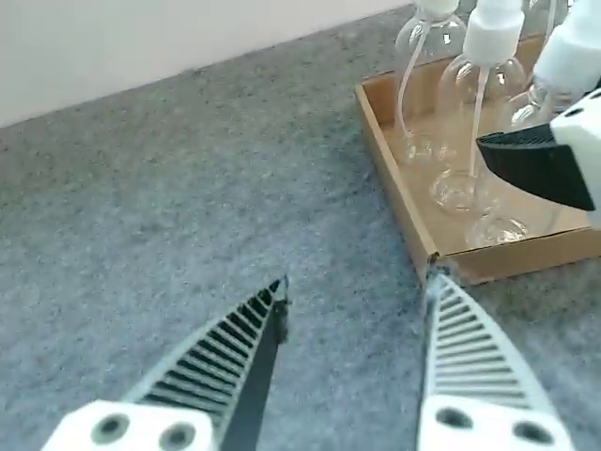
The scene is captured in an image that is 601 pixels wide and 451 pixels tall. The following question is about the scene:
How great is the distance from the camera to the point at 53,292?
0.289 m

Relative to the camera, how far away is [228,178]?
0.325m

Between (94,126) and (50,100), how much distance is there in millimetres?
68

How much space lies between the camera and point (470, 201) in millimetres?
271

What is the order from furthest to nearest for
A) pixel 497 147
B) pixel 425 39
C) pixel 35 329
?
pixel 35 329 > pixel 425 39 > pixel 497 147

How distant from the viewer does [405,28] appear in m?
0.230

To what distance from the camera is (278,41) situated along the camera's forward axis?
429mm

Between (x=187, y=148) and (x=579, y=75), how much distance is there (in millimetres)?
281

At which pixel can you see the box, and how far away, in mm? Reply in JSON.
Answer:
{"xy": [404, 201], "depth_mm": 233}

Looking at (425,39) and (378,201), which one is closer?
(425,39)

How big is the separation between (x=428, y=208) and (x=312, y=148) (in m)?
0.103

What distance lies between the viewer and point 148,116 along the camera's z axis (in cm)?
39.4

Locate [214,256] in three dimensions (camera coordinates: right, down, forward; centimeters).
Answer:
(-5.7, 2.1, 28.2)

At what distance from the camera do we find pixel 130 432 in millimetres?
73

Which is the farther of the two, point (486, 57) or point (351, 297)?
point (351, 297)

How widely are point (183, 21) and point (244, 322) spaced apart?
0.372 metres

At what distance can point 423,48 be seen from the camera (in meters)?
0.228

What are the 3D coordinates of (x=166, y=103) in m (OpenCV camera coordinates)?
(-0.126, -0.114, 0.400)
